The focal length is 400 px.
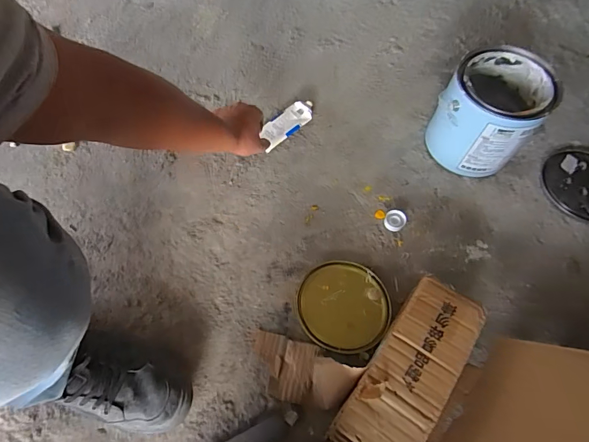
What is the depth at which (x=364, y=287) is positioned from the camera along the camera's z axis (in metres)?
0.633

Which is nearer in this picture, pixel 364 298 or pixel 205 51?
pixel 364 298

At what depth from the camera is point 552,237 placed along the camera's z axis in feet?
2.286

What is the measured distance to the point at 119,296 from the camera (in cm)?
62.3

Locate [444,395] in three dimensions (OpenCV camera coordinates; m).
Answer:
(0.177, 0.208, 0.483)

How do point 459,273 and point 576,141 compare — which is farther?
point 576,141

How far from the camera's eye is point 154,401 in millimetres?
507

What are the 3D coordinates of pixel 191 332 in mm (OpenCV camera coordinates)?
(-160, 173, 607)

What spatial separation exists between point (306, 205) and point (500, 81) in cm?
40.7

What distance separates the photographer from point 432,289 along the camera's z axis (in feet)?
1.800

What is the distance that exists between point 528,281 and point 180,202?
0.600 m

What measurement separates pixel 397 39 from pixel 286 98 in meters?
0.306

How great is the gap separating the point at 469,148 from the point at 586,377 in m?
0.378

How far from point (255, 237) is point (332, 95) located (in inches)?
13.95

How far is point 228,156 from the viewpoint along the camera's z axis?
0.745 metres

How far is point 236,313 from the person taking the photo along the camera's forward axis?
0.624 m

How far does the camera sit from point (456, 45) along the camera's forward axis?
0.901 metres

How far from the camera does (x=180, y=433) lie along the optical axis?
547mm

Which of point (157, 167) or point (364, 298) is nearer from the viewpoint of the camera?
point (364, 298)

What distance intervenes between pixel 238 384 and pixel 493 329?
0.398m

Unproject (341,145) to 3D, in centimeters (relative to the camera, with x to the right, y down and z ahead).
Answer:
(8.9, -14.6, 76.9)

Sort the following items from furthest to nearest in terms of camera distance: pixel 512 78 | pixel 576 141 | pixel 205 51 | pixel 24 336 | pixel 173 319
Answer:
pixel 205 51, pixel 576 141, pixel 512 78, pixel 173 319, pixel 24 336

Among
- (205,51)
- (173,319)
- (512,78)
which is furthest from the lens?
(205,51)
